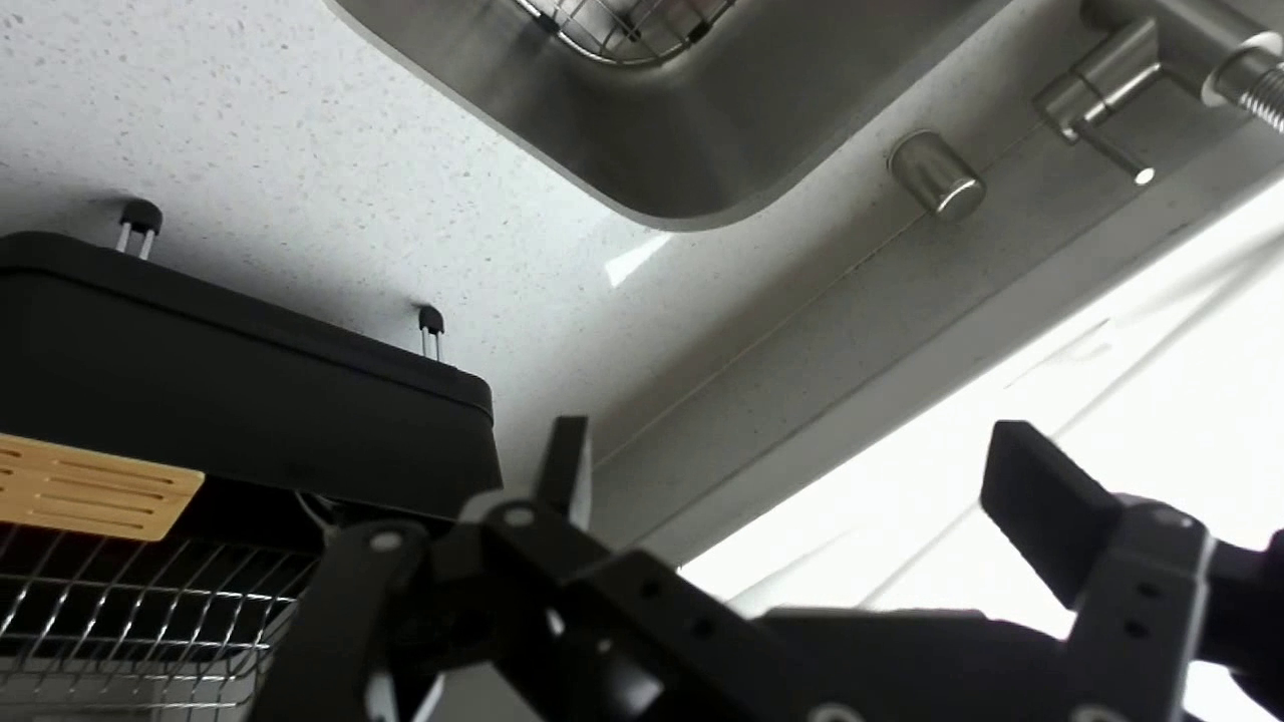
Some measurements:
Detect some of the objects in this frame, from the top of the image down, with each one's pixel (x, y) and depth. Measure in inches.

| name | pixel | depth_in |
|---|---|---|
| metal faucet | [1215, 52] | 18.3 |
| stainless steel sink | [693, 114] | 26.6 |
| metal cylindrical cap | [922, 161] | 22.4 |
| black dish rack | [290, 420] | 16.2 |
| metal wire basket | [95, 628] | 23.9 |

